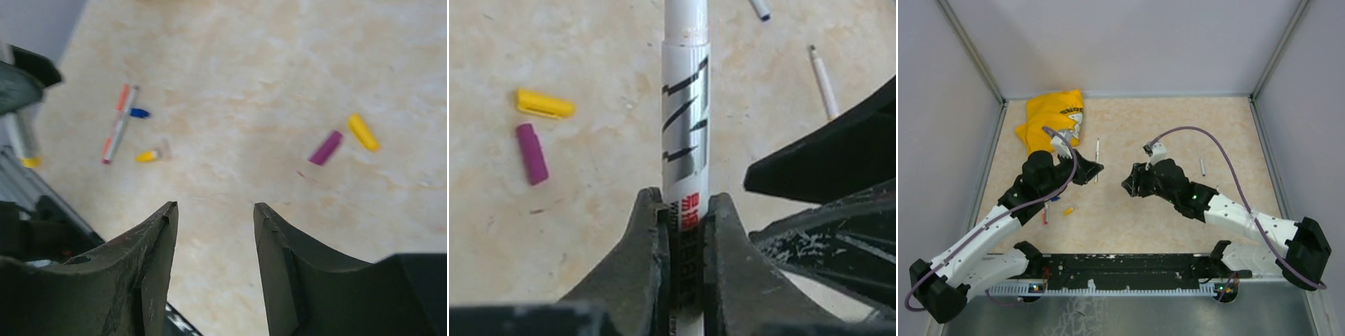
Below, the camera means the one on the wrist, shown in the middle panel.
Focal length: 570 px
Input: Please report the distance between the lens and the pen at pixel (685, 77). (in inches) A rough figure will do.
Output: 4 in from the camera.
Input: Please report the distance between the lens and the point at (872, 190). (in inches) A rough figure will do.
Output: 8 in from the camera.
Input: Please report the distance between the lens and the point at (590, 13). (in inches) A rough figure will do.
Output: 17 in from the camera.
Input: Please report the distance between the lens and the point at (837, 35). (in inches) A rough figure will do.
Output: 24 in from the camera.
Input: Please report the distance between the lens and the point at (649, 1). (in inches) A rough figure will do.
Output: 19 in from the camera.
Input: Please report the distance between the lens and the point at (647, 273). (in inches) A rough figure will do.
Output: 4 in from the camera.
